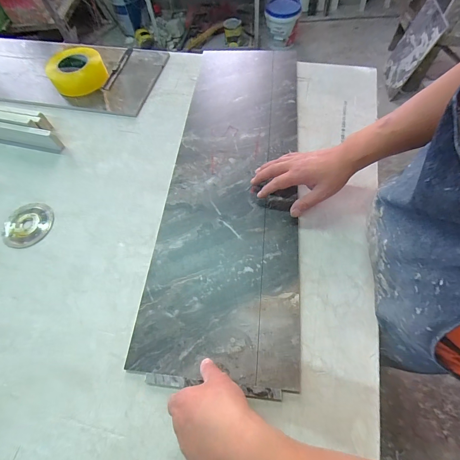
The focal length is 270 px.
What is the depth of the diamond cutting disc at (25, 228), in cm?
52.2
